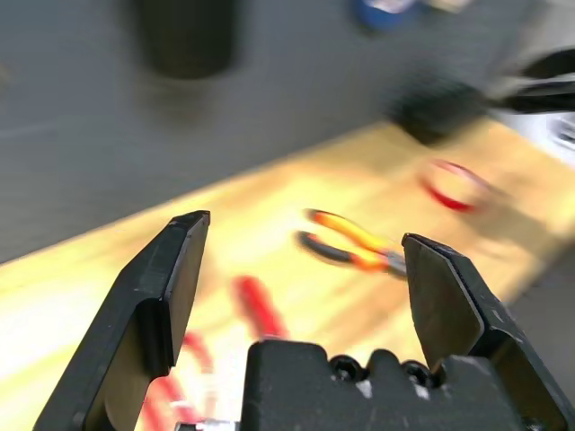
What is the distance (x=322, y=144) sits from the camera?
0.49 metres

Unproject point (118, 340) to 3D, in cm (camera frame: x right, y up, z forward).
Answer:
(-3.2, -2.4, 6.9)

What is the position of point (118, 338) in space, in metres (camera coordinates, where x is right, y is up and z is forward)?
(-0.033, -0.023, 0.070)

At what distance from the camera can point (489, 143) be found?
22.05 inches

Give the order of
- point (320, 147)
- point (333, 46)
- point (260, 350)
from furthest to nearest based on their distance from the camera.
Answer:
point (320, 147)
point (333, 46)
point (260, 350)

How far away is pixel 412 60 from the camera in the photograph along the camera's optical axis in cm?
52.0

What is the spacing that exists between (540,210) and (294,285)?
357 mm

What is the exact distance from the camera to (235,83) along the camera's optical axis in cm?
33.3

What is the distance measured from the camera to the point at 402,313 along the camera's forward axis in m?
0.33

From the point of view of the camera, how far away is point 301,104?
41.7cm

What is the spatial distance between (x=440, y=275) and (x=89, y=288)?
0.32 metres

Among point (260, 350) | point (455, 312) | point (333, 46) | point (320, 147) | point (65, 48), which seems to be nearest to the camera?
point (260, 350)

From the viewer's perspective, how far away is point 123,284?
0.269 ft

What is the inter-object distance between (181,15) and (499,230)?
0.41m

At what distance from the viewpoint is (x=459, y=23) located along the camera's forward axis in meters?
0.54

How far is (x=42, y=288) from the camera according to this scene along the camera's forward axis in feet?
1.02

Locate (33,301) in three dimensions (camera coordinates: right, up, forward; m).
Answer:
(-0.216, -0.070, 0.305)

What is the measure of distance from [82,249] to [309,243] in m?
0.22

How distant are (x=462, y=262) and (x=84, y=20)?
25.6cm

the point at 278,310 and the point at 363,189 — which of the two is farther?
the point at 363,189

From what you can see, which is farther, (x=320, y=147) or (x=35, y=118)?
(x=320, y=147)

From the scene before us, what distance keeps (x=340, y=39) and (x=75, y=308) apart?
37.9 centimetres

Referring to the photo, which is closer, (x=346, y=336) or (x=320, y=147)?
(x=346, y=336)
